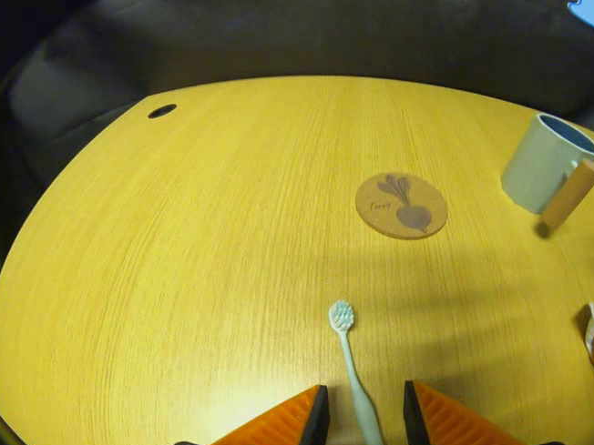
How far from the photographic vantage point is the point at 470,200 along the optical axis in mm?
249

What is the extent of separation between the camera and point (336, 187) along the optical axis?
0.272 meters

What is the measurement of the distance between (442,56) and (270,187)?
43.3 centimetres

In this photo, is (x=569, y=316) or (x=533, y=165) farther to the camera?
(x=533, y=165)

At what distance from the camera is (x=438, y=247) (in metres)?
0.213

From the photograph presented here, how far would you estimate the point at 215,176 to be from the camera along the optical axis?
300 millimetres

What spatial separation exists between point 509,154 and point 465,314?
0.282 m

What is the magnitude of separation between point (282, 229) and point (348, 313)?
0.321 feet

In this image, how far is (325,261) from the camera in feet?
0.704

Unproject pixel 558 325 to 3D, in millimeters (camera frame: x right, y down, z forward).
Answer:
(203, 86, 146)

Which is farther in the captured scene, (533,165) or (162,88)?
(162,88)

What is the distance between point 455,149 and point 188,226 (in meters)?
0.310

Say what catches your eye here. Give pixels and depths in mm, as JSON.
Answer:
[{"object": "toothbrush", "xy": [363, 408], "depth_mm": 130}, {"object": "round cork coaster", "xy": [401, 205], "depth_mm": 244}, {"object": "desktop", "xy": [171, 253], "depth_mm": 235}]

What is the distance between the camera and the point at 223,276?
21.5 centimetres

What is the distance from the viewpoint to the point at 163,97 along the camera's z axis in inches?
19.81

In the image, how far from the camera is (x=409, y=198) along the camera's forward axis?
0.819ft

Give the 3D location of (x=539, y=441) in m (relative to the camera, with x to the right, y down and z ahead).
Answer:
(0.152, 0.163, 0.086)

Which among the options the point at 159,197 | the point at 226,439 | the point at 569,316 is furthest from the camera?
the point at 159,197
